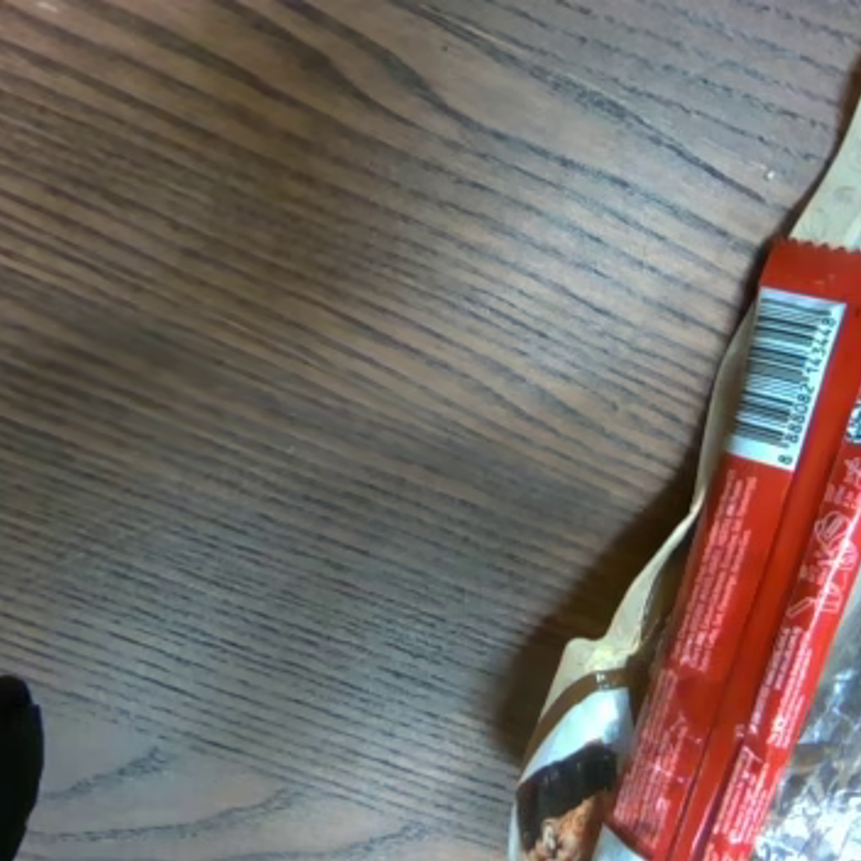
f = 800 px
Query: Shift needed to aim at the barcode at (x=798, y=319), excluding any forward motion? (Unit: centimetres)
Result: Right by 6.6cm, then up by 2.7cm
Query: Which direction, up or down in its own view, must the hand go to point right at the red bar wrapper at (x=835, y=382)?
Result: Up
Query: Distance from the jaw tips to the red bar wrapper at (x=835, y=382) along the approach axis? (Unit: centimetres)
Result: 6.4cm
Query: Before grasping the red bar wrapper at (x=835, y=382), should you move the gripper right?
Result: Yes
Query: How far forward is the barcode at (x=798, y=319), measured from the fingertips along where the gripper points? (Unit: centimetres)
Result: 7.4cm
